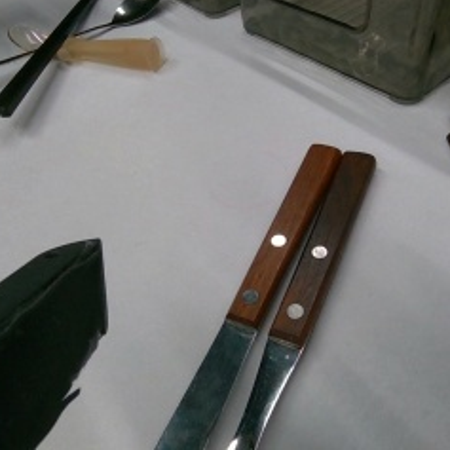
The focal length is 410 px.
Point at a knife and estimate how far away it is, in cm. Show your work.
Pixel: (306, 293)
Edges: (285, 296), (319, 310)
Size in pixels = sqrt((319 - 285)^2 + (310 - 296)^2) = 37 px
Real size: about 1.3 cm
Depth = focal length * real size / size in pixels = 410 * 1.3 / 37 = 14.4 cm
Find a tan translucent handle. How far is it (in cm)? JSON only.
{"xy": [133, 54], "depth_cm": 28.5}
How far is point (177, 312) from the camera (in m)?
0.160
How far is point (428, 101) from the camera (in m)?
0.224
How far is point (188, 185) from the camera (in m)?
0.205
